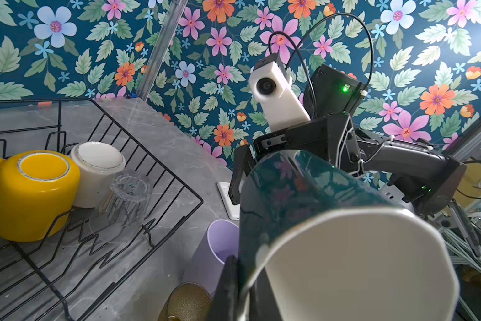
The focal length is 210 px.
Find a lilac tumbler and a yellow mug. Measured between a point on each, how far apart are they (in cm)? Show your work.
Lilac tumbler: at (219, 245), depth ≈ 41.1 cm
Yellow mug: at (33, 194), depth ≈ 26.2 cm
Gap in the image plane ≈ 24.7 cm
Depth gap = 41.1 − 26.2 = 14.9 cm
Straight-line distance = √(gap in the image plane² + depth gap²) = √(24.7² + 14.9²) = 28.8 cm
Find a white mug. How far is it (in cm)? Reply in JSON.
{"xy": [99, 160], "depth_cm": 36.0}
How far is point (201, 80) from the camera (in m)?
0.809
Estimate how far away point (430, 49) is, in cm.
61.8
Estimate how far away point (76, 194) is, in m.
0.353
